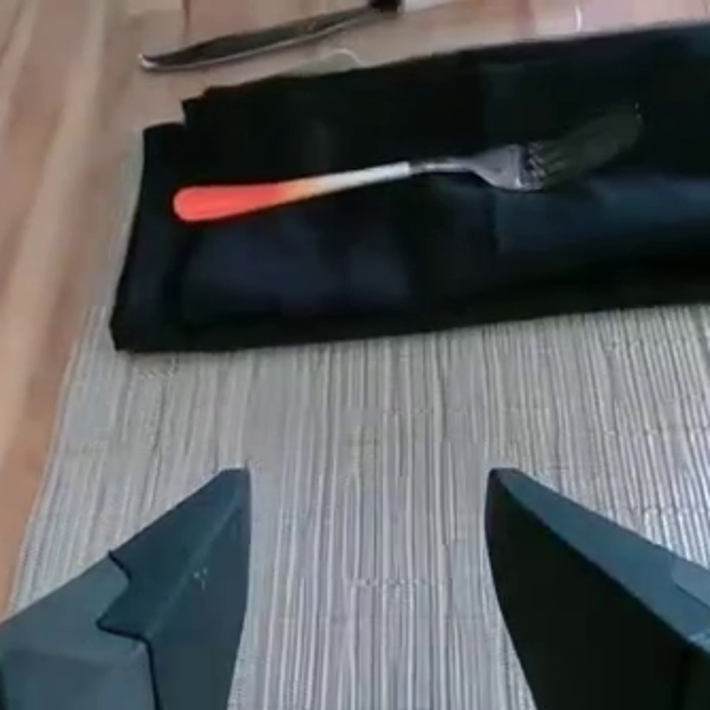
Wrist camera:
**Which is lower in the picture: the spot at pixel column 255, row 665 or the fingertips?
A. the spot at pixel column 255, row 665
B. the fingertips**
A

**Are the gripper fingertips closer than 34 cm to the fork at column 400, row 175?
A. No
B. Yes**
B

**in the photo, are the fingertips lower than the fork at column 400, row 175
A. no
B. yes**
B

